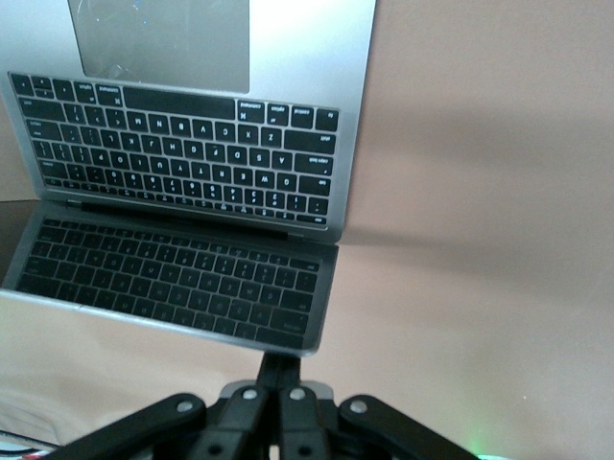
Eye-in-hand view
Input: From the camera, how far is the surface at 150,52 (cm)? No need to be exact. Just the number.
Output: 28
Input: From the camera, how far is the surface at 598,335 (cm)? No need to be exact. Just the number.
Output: 36
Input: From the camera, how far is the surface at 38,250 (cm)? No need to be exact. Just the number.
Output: 31
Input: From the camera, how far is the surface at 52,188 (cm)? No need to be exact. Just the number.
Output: 36
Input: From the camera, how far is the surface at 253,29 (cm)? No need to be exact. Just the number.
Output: 26
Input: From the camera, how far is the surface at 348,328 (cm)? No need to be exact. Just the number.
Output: 40
